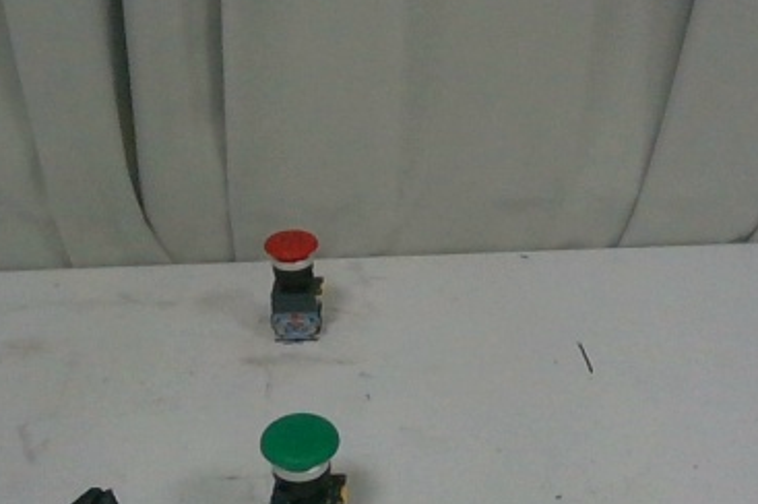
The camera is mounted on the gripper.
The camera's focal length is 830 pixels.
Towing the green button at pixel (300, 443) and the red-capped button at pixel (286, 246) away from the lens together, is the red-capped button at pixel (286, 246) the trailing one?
no
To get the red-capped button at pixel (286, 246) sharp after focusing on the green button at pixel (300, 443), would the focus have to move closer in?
no
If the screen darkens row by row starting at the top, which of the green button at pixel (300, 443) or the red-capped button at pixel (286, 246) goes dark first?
the red-capped button
